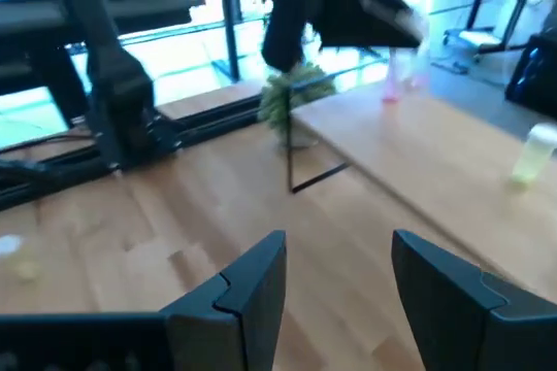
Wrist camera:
Q1. How far does the arm still need to advance before the fingertips are even with the white cap @ (548, 134)? (Unit: cm)
A1. 20.8

Q2. Relative to my gripper, is the white cap @ (548, 134) on the left or the right?
A2. right

